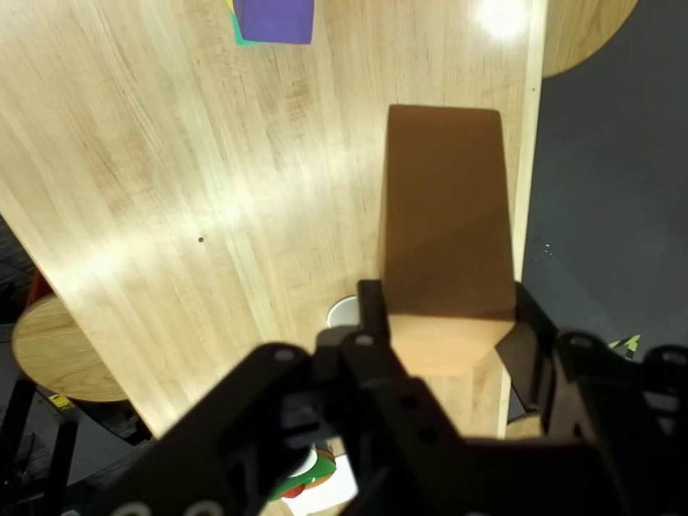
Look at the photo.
Q: Work out how far the orange block @ (x=448, y=216) is from the surface at (x=445, y=84).
A: Around 0.433m, point to point.
Q: i need the depth for the orange block @ (x=448, y=216)
A: 0.164m from the camera.
Q: What's the distance between the surface at (x=118, y=445) and the surface at (x=622, y=72)?
A: Just about 2.185m.
Q: If I'm looking through this camera, how far away is the surface at (x=133, y=327)?
A: It's about 0.668m away.
Q: Check if the surface at (x=118, y=445) is closer to camera than the surface at (x=413, y=62). Return a boolean.
A: False
Q: What's the 3D distance the surface at (x=413, y=62) to the surface at (x=254, y=268)?
A: Straight line: 0.302m.
Q: How much distance separates the camera from the surface at (x=445, y=84)?
A: It's 0.555m away.
